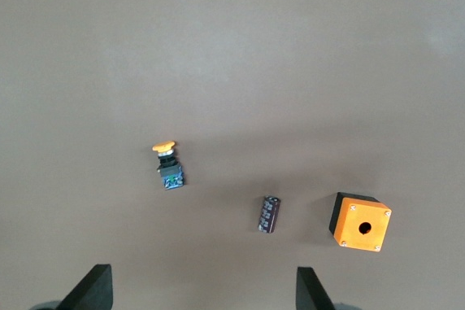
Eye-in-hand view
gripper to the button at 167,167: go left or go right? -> left
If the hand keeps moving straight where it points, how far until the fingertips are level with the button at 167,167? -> about 38.2 centimetres
